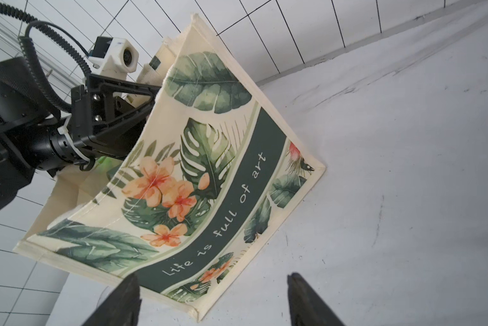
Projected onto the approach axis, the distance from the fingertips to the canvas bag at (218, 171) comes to 5.7in.
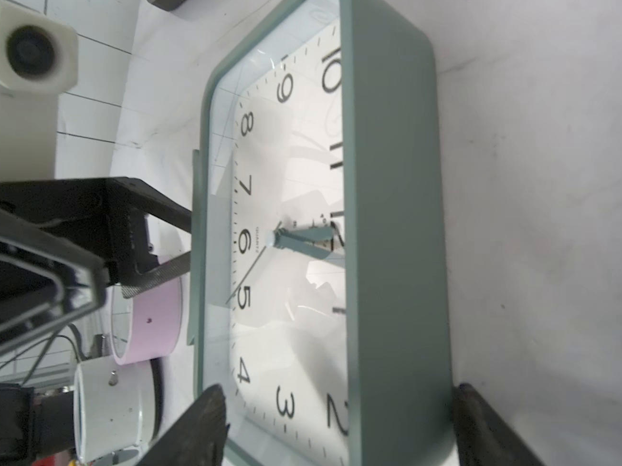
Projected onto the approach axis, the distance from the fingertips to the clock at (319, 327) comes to 0.6in.
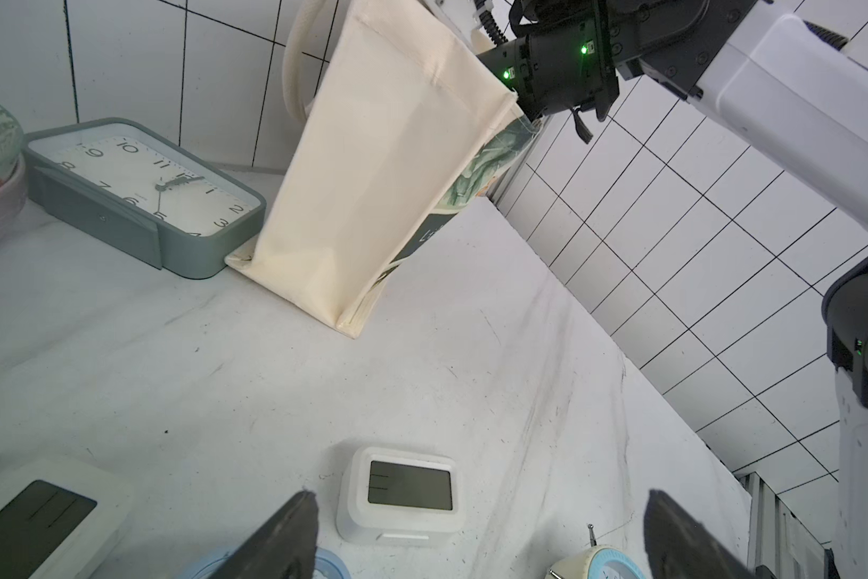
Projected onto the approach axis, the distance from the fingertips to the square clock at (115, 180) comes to 9.2in.
